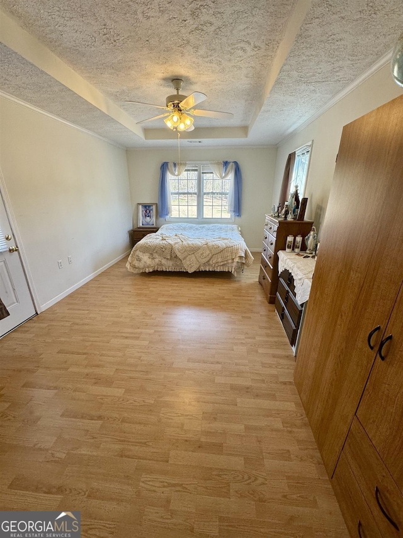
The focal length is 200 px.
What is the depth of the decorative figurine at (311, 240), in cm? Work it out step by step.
Edges: (312, 226), (312, 254)
Physical size ~ 31.8 cm
Size in the image = 254 - 226 = 28 px
Distance = focal length * physical size / size in the image = 200 * 31.8 / 28 = 227.1 cm
